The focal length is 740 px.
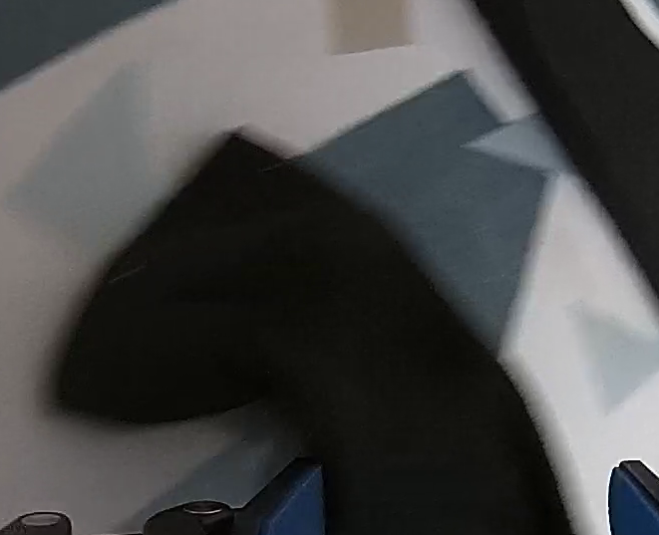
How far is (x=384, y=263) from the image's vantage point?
192 millimetres

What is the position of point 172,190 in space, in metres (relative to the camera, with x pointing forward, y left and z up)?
(0.197, 0.042, 0.020)

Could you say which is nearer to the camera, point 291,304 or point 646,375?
point 291,304

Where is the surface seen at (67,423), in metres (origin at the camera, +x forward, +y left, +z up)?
(0.166, 0.063, -0.035)

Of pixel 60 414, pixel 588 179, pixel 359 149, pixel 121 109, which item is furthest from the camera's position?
pixel 588 179

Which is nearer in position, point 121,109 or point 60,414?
point 60,414

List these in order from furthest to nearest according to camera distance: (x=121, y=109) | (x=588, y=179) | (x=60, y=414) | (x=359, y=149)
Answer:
(x=588, y=179), (x=359, y=149), (x=121, y=109), (x=60, y=414)

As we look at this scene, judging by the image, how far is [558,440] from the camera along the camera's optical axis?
9.32 inches

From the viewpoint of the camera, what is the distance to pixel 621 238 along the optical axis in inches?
11.24

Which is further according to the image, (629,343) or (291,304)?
(629,343)

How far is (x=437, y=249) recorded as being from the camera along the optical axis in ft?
0.789

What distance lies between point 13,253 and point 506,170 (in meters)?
0.177

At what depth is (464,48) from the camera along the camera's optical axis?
28.1 centimetres

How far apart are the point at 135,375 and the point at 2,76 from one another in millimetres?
81

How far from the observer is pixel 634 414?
0.850 ft

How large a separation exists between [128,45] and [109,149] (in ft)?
0.100

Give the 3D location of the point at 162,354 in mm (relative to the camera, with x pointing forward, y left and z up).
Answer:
(174, 40, -20)

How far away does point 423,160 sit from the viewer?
25.2 cm

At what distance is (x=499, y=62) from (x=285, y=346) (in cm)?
17.2

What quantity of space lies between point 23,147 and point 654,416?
0.237 m

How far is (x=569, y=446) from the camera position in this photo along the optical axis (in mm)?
238

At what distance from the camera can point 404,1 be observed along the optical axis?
10.61 inches

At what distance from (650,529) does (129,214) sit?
0.143 meters
